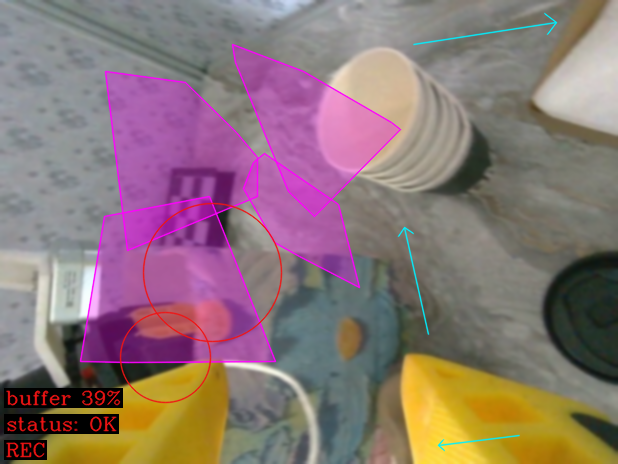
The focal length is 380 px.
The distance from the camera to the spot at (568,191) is 324 mm.
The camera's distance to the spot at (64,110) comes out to 693 mm.
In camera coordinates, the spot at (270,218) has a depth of 610 mm.
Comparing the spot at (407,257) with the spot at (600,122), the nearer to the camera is the spot at (600,122).
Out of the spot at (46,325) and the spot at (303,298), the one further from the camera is the spot at (303,298).
